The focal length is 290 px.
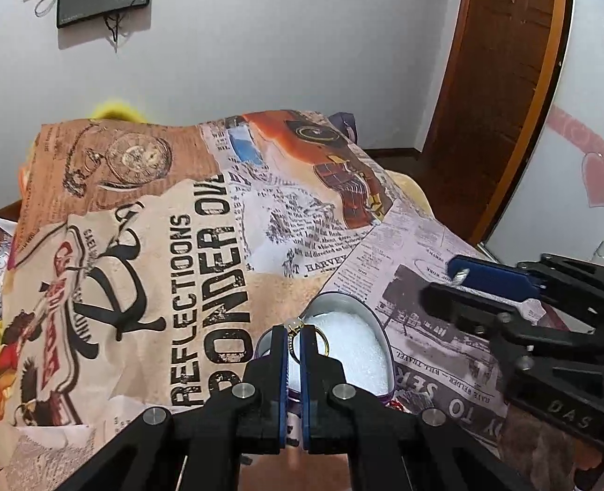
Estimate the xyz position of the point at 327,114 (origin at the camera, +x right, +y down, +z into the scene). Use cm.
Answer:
(14.6, -76.2, 154.7)

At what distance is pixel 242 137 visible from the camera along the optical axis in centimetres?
65.1

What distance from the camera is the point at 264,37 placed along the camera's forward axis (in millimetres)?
1088

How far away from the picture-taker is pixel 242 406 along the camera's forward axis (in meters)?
0.070

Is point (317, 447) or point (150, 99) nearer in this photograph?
point (317, 447)

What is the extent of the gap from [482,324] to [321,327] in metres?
0.135

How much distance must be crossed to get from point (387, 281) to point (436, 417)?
23.0cm

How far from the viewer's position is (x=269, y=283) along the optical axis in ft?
0.828

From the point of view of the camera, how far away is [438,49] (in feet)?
5.075

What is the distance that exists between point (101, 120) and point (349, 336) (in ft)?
2.041

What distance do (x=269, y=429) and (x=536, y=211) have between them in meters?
1.279

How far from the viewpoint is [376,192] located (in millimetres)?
469

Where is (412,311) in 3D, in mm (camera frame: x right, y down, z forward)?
(107, 63, 259)

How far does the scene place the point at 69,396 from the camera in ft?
0.453

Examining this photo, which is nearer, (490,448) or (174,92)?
(490,448)

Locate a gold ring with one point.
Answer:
(319, 340)

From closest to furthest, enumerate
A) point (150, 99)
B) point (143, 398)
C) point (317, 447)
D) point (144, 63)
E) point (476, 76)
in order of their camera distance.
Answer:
point (317, 447) → point (143, 398) → point (144, 63) → point (150, 99) → point (476, 76)

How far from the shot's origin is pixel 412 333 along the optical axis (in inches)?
9.31
